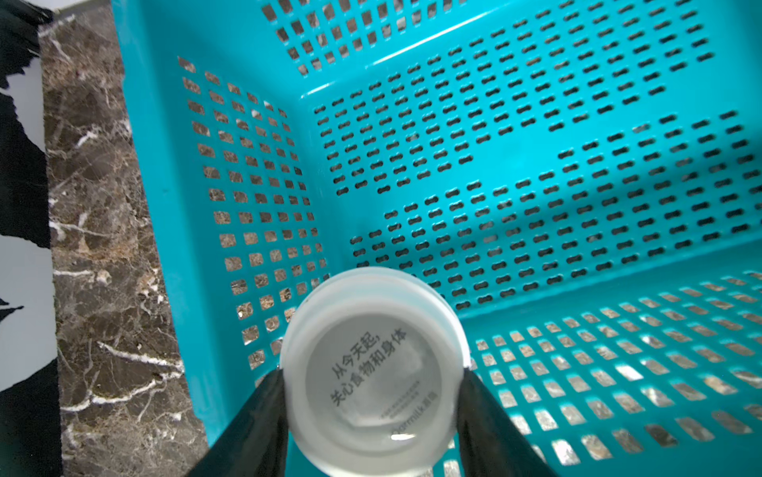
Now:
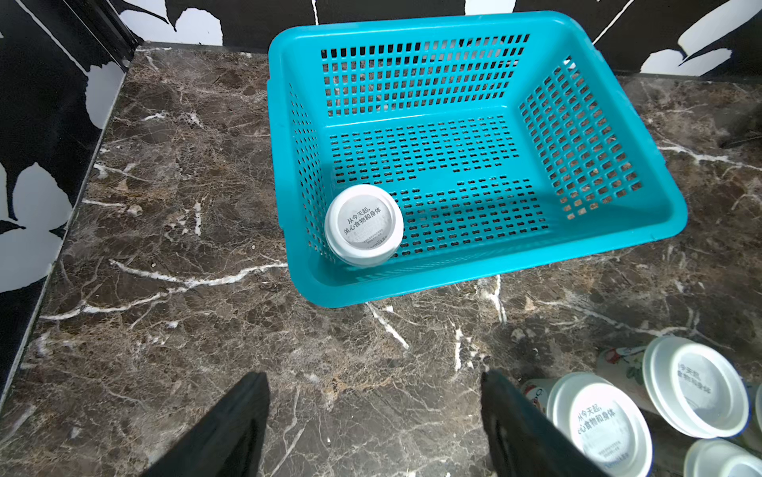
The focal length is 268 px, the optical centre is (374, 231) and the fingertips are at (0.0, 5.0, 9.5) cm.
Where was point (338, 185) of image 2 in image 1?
[340, 200]
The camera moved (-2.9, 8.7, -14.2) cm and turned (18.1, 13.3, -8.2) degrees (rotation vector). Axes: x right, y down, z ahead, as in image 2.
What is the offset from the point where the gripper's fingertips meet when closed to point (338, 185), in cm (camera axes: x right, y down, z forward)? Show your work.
Same point in image 1: (340, 200)
Lens distortion: small
Corrected for the turn = (340, 200) rotated by (-18.1, -13.3, 8.2) degrees = (271, 277)
Parallax in y = 277 − 185 = 92 px
Pixels from centre = 277 − 231 = 46 px
Depth = (focal length × move down − pixels from centre × move ahead) / parallax = (268 × 8.7 − 46 × (-14.2)) / 92 = (2331.6 − (-653.2)) / 92 = 2984.8 / 92 = 32.4 cm
Right of the camera ≈ -4.3 cm
Down from the camera ≈ -5.2 cm
From the fingertips = (right, down, depth) − fingertips = (-4.3, -5.2, 32.4) − (0.0, 5.0, 9.5) = (-4.3, -10.2, 22.9) cm
Is that point where the fingertips would close? no
